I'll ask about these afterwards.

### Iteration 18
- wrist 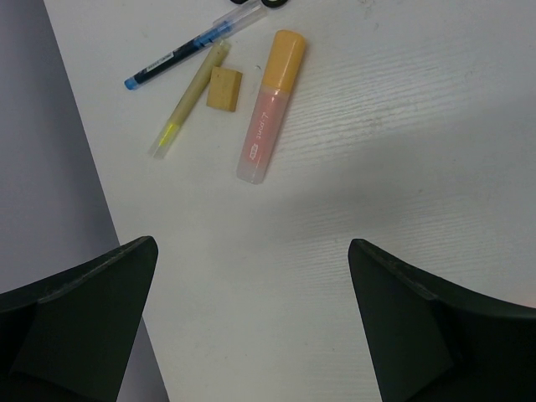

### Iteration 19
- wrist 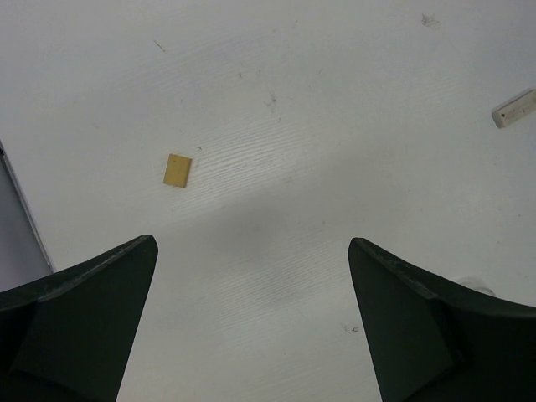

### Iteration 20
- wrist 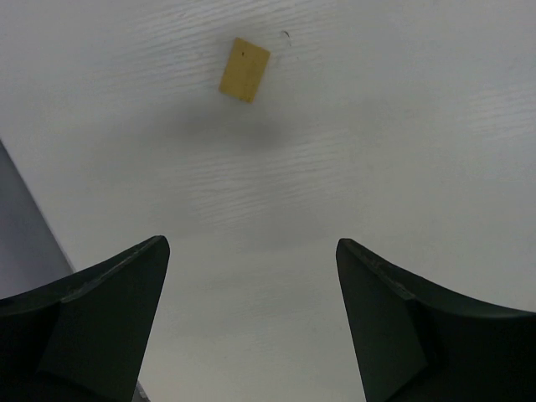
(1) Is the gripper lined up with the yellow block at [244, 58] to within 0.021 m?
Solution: No.
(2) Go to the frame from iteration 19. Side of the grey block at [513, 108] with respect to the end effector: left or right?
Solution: Right.
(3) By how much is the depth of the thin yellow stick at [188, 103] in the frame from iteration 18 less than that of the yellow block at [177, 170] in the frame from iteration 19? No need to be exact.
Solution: 0.06 m.
